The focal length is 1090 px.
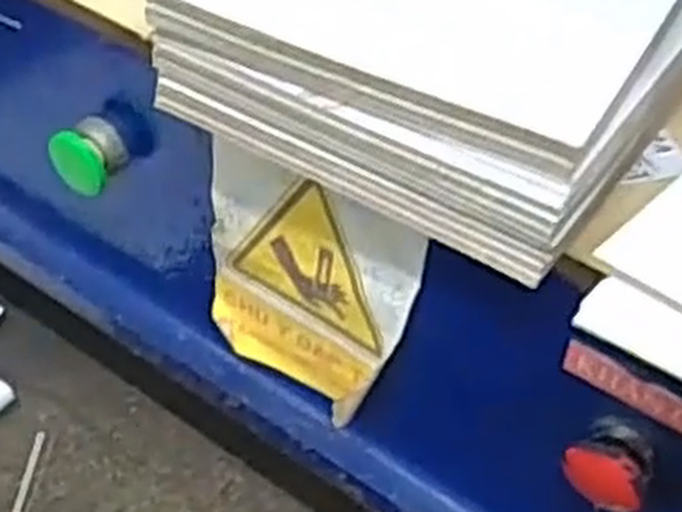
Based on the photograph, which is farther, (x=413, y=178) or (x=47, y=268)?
(x=47, y=268)

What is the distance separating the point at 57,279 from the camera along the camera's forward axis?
27.48 inches

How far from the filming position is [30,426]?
76.3 centimetres

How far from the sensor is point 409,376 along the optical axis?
562mm

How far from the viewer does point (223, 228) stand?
22.78 inches

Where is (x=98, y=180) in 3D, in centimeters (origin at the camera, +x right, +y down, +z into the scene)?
(-13.3, -4.1, 59.3)

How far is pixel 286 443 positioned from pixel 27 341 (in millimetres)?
278

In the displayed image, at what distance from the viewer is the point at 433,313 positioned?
0.52m

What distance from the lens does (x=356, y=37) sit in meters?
0.52

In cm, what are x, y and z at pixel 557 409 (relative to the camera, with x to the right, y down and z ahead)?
(10.0, 7.1, 50.5)

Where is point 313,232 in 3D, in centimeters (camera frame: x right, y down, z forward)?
(-1.4, -1.1, 54.1)

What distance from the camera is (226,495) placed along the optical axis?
0.74 m

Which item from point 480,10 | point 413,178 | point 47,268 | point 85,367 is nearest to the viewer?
point 413,178

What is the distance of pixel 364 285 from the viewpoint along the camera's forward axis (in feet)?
1.76

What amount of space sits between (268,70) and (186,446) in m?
0.38

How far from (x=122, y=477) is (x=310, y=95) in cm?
38.4

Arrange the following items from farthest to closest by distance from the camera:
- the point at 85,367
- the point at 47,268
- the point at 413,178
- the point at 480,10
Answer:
the point at 85,367, the point at 47,268, the point at 480,10, the point at 413,178

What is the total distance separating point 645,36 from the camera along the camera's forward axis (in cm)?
47.8

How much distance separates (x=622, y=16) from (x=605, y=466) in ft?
0.66

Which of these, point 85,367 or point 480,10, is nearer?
point 480,10

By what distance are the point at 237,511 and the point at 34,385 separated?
181 mm

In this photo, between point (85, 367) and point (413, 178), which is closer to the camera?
point (413, 178)

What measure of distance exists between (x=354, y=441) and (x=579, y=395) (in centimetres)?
16.7
